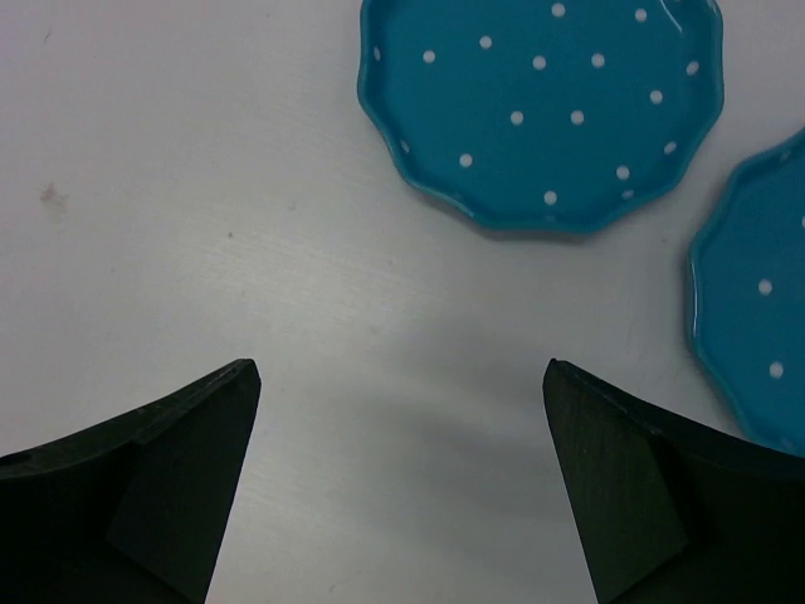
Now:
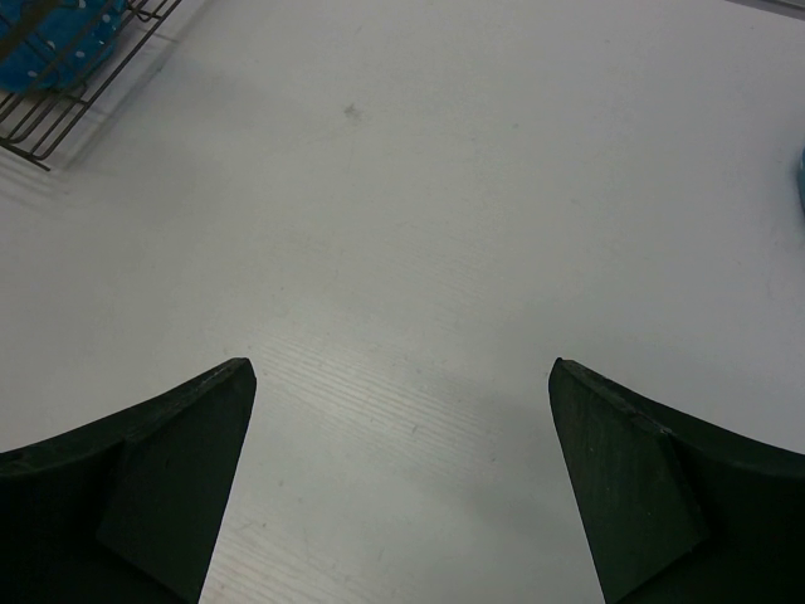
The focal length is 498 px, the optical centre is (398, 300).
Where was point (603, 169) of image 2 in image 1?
[417, 274]
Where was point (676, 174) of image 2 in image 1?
[519, 274]
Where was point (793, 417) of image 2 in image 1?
out of view
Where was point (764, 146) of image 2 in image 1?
[644, 217]
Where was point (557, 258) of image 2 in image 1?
[351, 423]
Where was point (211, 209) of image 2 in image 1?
out of view
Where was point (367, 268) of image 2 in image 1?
hidden
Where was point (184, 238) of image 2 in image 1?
out of view
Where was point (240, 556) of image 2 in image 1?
out of view
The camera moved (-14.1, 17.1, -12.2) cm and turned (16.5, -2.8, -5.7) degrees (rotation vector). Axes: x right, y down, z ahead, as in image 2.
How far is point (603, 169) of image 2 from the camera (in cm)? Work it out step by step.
Match in image 1: (417, 274)
Lens distortion: small
With the camera's turn undone = (417, 274) rotated by (-16.5, 2.8, 5.7) degrees = (438, 423)
Parallax in y = 423 − 169 = 254 px
Pixels from centre = 423 − 300 = 123 px
Depth = (focal length × move down − pixels from centre × move ahead) / parallax = (498 × 17.1 − 123 × (-12.2)) / 254 = (8515.8 − (-1500.6)) / 254 = 10016.4 / 254 = 39.4 cm
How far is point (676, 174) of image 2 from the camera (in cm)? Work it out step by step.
Match in image 1: (519, 274)
Lens distortion: small
With the camera's turn undone = (519, 274) rotated by (-16.5, 2.8, 5.7) degrees = (544, 434)
Parallax in y = 434 − 174 = 260 px
Pixels from centre = 434 − 300 = 134 px
Depth = (focal length × move down − pixels from centre × move ahead) / parallax = (498 × 17.1 − 134 × (-12.2)) / 260 = (8515.8 − (-1634.8)) / 260 = 10150.6 / 260 = 39.0 cm
